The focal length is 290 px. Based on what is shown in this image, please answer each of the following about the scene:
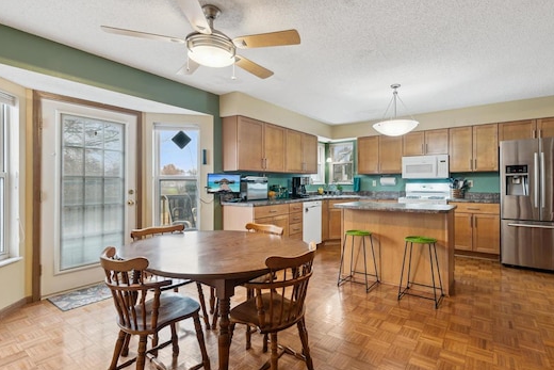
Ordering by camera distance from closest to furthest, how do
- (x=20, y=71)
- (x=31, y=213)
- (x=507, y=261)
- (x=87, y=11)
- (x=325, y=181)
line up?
(x=87, y=11), (x=20, y=71), (x=31, y=213), (x=507, y=261), (x=325, y=181)

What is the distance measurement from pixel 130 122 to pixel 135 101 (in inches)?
16.2

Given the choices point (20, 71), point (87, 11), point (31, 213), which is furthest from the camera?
point (31, 213)

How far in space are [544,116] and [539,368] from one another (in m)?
3.77

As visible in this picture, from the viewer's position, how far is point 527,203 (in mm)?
3632

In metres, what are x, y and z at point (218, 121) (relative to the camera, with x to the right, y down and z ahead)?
(-0.82, -0.93, 4.22)

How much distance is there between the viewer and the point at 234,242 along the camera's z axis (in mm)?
2184

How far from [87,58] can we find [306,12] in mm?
2148

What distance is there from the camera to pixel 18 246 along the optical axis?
2.97 meters

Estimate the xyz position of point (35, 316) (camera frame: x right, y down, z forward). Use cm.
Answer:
(-210, 115, 277)

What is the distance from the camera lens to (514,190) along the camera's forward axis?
3.81 meters

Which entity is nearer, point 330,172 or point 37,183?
point 37,183

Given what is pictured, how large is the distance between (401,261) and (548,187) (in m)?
2.34

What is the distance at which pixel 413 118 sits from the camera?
501 centimetres

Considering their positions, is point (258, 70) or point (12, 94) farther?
point (12, 94)

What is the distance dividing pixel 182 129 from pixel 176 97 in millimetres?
536

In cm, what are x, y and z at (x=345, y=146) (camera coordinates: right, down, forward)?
(157, -87, 635)

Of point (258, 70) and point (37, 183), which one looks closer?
point (258, 70)

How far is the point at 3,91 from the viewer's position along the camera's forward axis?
274cm

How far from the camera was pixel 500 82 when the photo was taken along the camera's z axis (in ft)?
10.8

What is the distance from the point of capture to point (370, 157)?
5590 millimetres

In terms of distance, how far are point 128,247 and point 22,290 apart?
1.77 meters

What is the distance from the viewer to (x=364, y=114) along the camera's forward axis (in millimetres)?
5104
